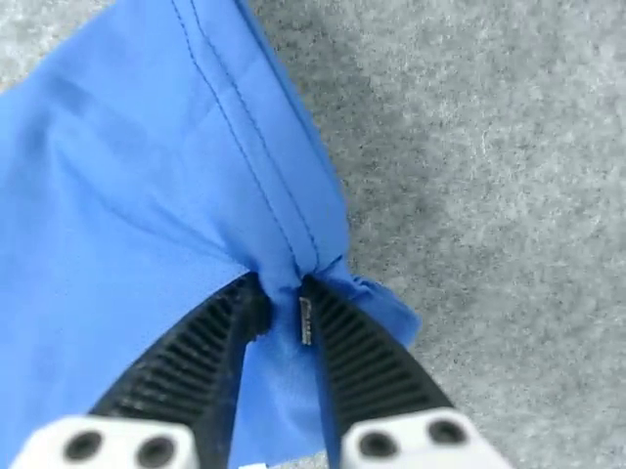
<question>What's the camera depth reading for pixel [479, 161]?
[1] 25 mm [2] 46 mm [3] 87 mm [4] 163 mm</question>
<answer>[4] 163 mm</answer>
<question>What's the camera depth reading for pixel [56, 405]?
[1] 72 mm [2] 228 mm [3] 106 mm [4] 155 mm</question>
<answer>[4] 155 mm</answer>
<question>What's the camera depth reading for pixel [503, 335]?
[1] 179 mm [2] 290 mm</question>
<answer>[1] 179 mm</answer>
